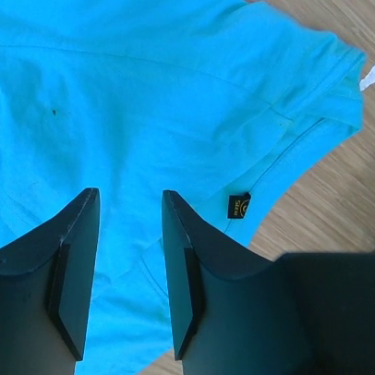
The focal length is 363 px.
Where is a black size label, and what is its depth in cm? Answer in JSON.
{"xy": [237, 205], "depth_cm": 24.3}
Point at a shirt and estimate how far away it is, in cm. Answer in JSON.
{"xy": [70, 42], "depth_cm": 20.8}
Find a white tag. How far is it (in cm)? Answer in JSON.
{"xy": [373, 72], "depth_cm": 24.5}
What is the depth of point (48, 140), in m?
0.209
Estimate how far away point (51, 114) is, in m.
0.209
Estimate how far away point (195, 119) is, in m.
0.228
